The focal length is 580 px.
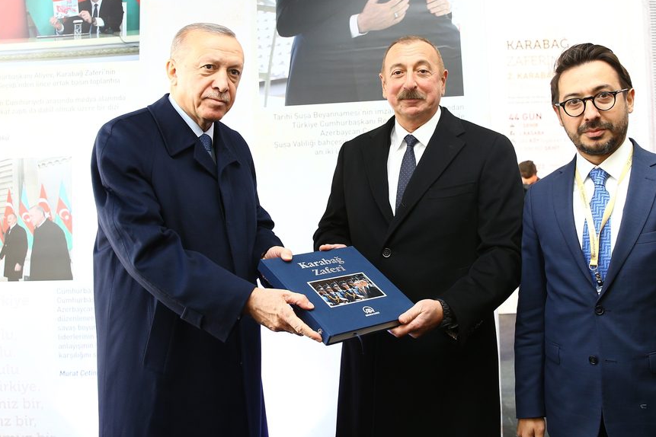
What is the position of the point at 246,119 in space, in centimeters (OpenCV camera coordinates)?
(-51, -62, 362)

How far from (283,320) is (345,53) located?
220 centimetres

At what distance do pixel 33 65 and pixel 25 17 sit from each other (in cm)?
33

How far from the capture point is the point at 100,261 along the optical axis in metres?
2.04

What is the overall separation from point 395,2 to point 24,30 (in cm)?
241

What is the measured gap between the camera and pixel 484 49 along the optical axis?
3449mm

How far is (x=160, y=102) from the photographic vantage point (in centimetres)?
203

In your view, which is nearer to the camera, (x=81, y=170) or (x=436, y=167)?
(x=436, y=167)

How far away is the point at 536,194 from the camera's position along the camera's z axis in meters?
1.98

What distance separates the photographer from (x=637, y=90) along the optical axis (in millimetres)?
3550

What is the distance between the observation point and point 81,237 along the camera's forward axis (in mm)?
3742

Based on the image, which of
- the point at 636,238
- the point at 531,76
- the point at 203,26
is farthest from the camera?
the point at 531,76

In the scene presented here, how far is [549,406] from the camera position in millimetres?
1892

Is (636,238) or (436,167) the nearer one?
(636,238)

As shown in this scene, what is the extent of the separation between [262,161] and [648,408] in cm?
251

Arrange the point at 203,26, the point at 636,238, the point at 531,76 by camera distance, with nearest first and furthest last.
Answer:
the point at 636,238, the point at 203,26, the point at 531,76

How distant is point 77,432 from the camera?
3.68 m

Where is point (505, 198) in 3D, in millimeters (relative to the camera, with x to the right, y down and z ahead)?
(633, -73, 2051)

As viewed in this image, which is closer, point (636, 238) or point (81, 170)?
point (636, 238)

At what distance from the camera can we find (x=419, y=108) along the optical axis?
2.12 m

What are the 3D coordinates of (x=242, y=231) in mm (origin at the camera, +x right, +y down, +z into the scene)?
(-302, 46, 2068)

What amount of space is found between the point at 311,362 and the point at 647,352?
7.15ft

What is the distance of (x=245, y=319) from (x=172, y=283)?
1.17 ft
